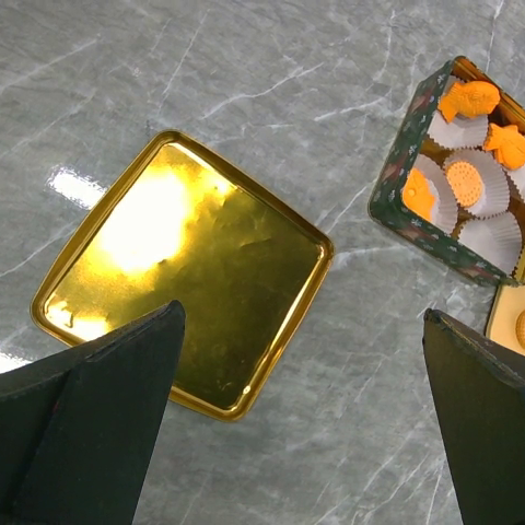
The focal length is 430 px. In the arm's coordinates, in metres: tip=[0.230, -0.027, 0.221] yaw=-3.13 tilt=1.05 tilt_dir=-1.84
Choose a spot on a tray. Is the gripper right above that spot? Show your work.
Tray: at (185, 229)
Spot straight below the gripper: (198, 311)
Gap right in the picture ≈ -0.012 m
Gap up in the picture ≈ 0.065 m
Picture right, in the arm's axes = (cos(yaw), sin(yaw)) = (cos(-3.13), sin(-3.13)) = (-1.000, -0.012)
Picture up, in the arm's axes = (-sin(yaw), cos(yaw)) = (0.012, -1.000)
Move = gap right × picture right + gap up × picture up = -0.012 × (-1.000, -0.012) + 0.065 × (0.012, -1.000) = (0.013, -0.065) m
Target = tip + move = (0.230, -0.027) + (0.013, -0.065) = (0.243, -0.092) m
Length of the move = √(0.013² + (-0.065)²) = 0.066 m
Lined up (within 0.02 m)? 0.066 ≥ 0.02, so no
